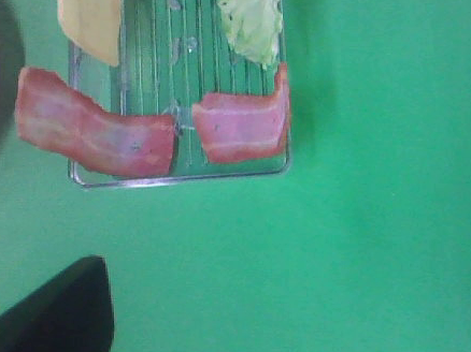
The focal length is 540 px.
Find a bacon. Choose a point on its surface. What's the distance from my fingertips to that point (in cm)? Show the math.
Where the fingertips would meet: at (290, 285), depth ≈ 12.0 cm
Bacon: at (243, 123), depth ≈ 36.8 cm
Forward = object depth - fingertip depth = 36.8 - 12.0 = 24.8 cm
Right of the fingertips ≈ -3.2 cm
Down from the fingertips ≈ -4.7 cm
Total distance = √(forward² + right² + down²) = √(24.8² + (-3.2)² + (-4.7)²) = 25.4 cm
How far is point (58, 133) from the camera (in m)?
0.304
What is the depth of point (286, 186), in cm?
36.7
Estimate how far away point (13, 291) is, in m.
0.363
